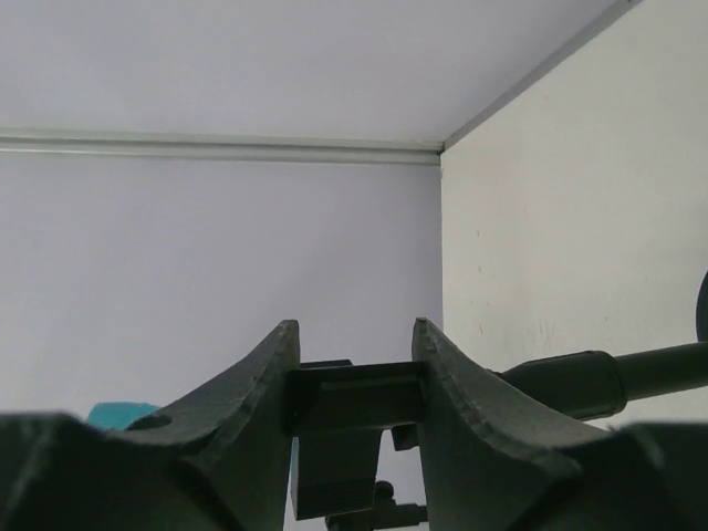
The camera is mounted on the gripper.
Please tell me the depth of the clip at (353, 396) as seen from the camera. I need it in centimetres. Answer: Approx. 11.6 centimetres
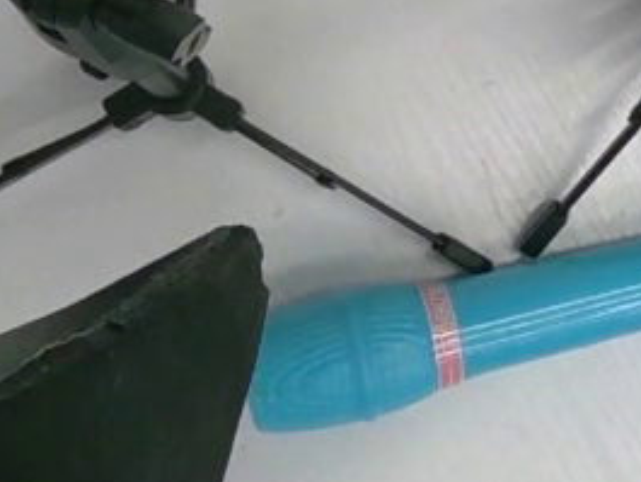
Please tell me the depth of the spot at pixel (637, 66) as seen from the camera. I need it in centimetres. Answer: Approx. 39.4 centimetres
